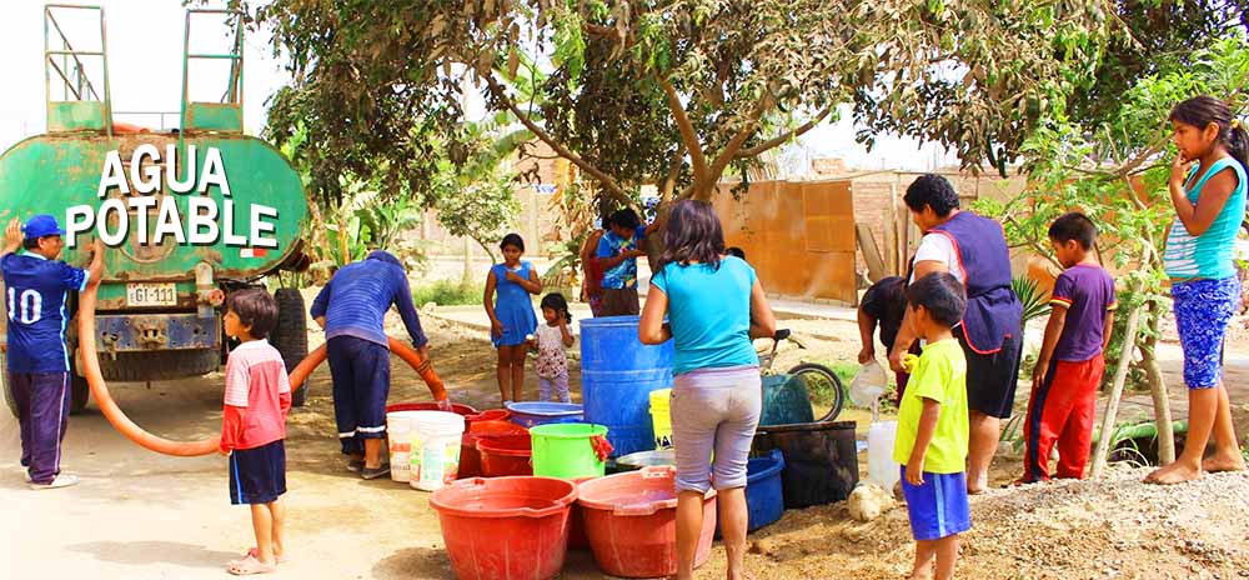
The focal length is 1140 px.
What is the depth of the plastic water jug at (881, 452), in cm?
609.4
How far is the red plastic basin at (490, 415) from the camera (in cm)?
768.4
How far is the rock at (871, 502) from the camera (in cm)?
575.8
